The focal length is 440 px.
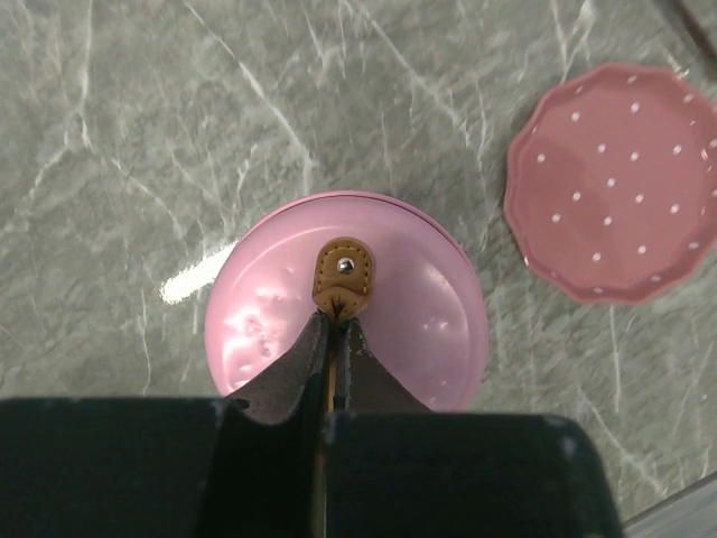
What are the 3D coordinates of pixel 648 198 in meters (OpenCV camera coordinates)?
(0.250, -0.063, 0.372)

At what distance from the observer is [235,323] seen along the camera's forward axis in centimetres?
15.6

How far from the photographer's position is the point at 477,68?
363 millimetres

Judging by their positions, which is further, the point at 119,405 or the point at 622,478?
the point at 622,478

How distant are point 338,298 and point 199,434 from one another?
109 millimetres

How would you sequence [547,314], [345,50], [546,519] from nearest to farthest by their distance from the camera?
[546,519], [345,50], [547,314]

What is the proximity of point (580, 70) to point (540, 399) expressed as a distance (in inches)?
11.41

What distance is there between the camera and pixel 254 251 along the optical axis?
6.05 inches

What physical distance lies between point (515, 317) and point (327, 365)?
327 mm

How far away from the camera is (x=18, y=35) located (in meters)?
0.346

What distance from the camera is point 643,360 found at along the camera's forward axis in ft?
1.309

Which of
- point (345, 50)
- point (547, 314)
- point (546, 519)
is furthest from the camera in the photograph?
point (547, 314)

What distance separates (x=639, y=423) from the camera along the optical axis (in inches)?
15.98

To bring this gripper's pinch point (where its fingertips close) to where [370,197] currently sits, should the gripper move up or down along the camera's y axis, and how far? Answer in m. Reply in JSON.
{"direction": "up", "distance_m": 0.044}

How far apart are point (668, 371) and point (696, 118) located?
22.4 cm

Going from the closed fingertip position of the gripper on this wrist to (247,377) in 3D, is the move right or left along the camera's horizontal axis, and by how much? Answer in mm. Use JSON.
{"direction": "left", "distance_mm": 34}

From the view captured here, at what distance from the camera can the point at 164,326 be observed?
37.7 centimetres

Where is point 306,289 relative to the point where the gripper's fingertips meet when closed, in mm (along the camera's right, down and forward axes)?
(-11, -12, 2)

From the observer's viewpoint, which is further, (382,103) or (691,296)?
(691,296)

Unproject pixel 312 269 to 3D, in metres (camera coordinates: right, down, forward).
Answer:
(-0.015, -0.001, 0.150)

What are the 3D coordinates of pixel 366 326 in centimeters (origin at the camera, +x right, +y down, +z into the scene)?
(0.3, 1.9, 15.2)

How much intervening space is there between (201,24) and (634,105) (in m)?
0.364

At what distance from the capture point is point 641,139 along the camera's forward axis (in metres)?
0.366

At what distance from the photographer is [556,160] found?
1.200 feet

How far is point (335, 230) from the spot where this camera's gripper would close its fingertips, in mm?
32

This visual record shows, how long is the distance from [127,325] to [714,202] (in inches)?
20.20
